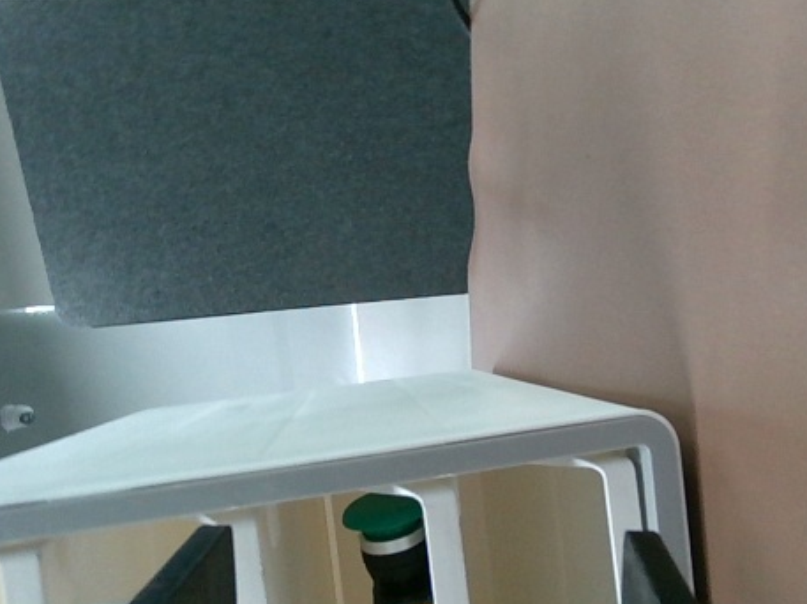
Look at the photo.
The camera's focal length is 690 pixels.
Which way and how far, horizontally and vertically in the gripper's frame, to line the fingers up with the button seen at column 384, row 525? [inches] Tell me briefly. You'd move 1.0 in to the left and 1.3 in down.
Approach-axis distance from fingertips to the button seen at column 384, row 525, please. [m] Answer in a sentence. The approach-axis offset between the TCP and the button seen at column 384, row 525 is 0.106 m.
